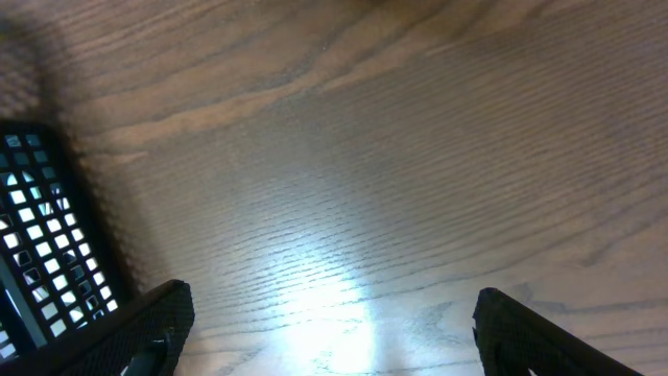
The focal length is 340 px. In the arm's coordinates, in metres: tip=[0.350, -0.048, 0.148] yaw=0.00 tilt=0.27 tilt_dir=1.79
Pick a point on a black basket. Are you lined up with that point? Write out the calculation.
Black basket: pixel (64, 282)
Going straight down, the gripper lands at: (345, 197)
Offset right in the picture: about -0.186 m
Offset up in the picture: about -0.051 m
Picture right, in the arm's axes = (cos(yaw), sin(yaw)) = (cos(0.00), sin(0.00)) = (1.000, 0.000)
Picture up, in the arm's axes = (-sin(yaw), cos(yaw)) = (0.000, 1.000)
Move = offset right * picture right + offset up * picture up = -0.186 * (1.000, 0.000) + (-0.051) * (0.000, 1.000) = (-0.186, -0.051) m
Target = tip + move = (0.350, -0.048) + (-0.186, -0.051) = (0.164, -0.099) m
Length of the move = sqrt((-0.186)^2 + (-0.051)^2) = 0.193 m
Lined up (within 0.02 m)? 0.193 >= 0.02, so no
